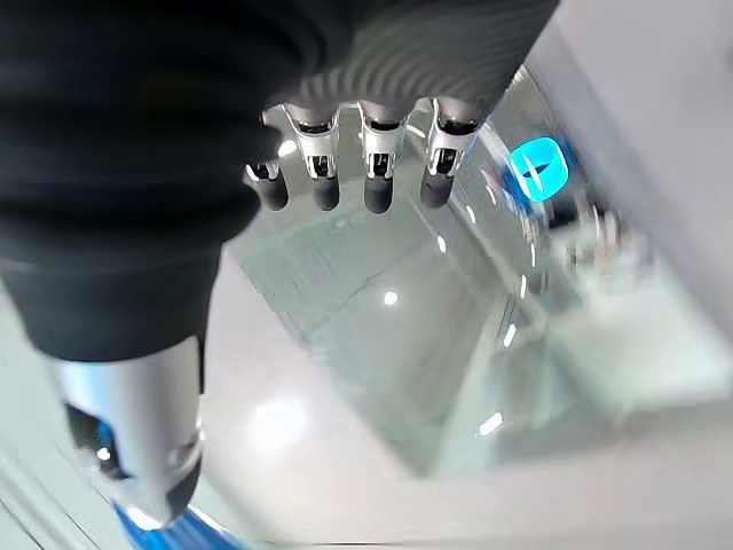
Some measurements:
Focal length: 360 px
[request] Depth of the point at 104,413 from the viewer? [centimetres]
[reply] 6.3 centimetres
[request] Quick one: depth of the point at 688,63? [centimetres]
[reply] 32.6 centimetres
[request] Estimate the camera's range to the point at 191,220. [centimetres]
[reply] 5.6 centimetres
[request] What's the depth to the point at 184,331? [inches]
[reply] 2.6 inches
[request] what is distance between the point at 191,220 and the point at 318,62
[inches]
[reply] 1.7 inches
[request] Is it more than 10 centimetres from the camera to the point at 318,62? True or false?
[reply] False
